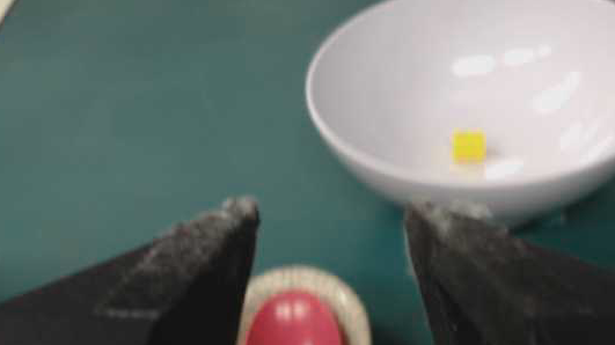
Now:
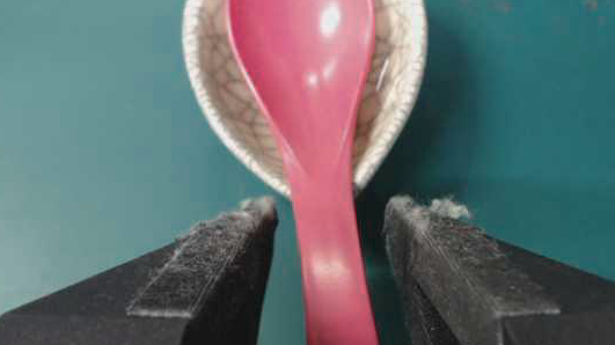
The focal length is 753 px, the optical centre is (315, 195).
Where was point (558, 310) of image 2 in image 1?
on the gripper
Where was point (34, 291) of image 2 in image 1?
out of view
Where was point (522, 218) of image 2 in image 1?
out of view
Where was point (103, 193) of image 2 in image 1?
out of view
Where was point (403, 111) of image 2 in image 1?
out of view
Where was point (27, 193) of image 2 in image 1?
out of view
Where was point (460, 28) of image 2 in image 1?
out of view
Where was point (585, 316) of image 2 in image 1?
on the gripper
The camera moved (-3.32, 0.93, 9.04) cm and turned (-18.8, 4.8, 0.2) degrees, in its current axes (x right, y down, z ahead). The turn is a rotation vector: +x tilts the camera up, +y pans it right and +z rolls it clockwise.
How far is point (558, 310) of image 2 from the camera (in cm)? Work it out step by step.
Same point in image 1: it moves with the camera, so can't triangulate
Estimated depth ≈ 9.7 cm
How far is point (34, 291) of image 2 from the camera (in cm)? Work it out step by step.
Same point in image 1: out of view, so can't triangulate
Estimated depth ≈ 20.4 cm
